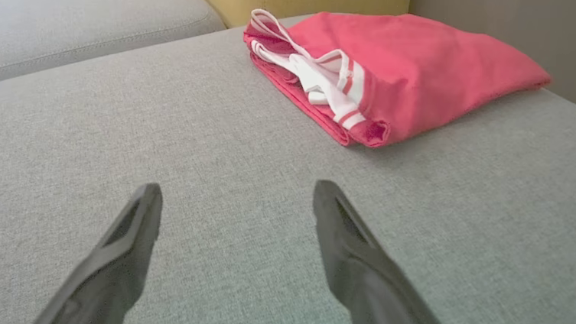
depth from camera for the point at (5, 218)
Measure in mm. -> around 200 millimeters
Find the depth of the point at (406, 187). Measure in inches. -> around 9.2 inches
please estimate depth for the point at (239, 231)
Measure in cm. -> around 20.2 centimeters
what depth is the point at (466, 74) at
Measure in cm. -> around 30.0 centimeters
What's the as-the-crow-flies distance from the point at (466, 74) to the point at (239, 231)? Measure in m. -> around 0.212 meters
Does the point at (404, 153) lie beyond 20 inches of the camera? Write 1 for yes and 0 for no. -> 0
